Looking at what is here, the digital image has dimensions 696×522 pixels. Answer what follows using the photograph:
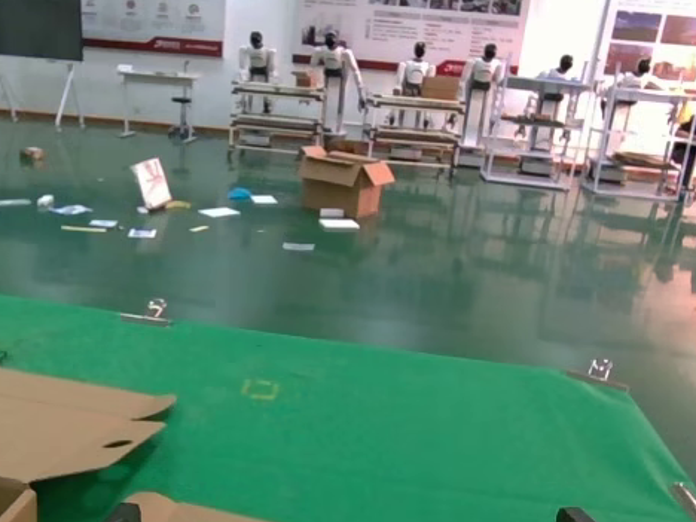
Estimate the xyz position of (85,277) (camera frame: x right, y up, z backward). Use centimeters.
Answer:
(-134.7, -8.4, -290.9)

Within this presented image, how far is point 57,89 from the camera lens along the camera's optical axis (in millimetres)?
6210

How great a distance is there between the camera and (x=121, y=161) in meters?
5.468

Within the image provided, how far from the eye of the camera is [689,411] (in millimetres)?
2289

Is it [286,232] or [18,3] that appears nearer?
[286,232]

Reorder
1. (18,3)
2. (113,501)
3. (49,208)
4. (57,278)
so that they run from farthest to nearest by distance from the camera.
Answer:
1. (18,3)
2. (49,208)
3. (57,278)
4. (113,501)

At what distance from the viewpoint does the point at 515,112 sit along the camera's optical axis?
5765mm

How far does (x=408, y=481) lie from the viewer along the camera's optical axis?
1.749 feet

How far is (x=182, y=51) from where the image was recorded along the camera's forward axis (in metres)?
6.068

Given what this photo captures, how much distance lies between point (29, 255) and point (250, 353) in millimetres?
2875

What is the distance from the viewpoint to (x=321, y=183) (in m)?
4.394

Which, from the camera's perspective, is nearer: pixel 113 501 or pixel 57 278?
pixel 113 501

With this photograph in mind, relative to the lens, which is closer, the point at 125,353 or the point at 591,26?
the point at 125,353

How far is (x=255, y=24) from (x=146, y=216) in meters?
2.890

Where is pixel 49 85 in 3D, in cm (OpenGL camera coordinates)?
(-326.4, 192.3, -619.5)

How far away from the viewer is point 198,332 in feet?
2.543

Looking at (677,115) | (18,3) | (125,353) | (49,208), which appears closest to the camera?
(125,353)

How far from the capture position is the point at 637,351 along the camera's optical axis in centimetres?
274.4

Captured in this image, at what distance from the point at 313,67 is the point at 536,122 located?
226.9 cm

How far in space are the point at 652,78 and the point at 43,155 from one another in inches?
223.17

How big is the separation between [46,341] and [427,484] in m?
0.493

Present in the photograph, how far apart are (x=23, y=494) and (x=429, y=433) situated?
0.384m

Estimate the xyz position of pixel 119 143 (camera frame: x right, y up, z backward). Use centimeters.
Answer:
(-247.8, 127.5, -619.9)
